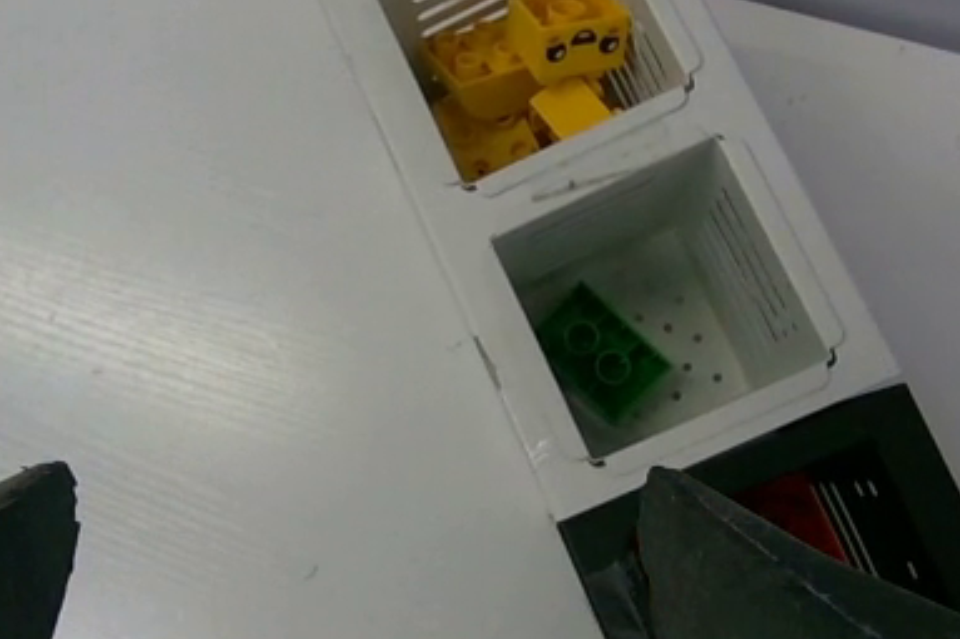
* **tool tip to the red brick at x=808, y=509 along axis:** 10.4 centimeters
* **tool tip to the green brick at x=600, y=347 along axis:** 17.0 centimeters
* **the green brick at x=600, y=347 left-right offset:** 8.6 centimeters right
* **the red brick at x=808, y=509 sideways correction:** 15.4 centimeters right
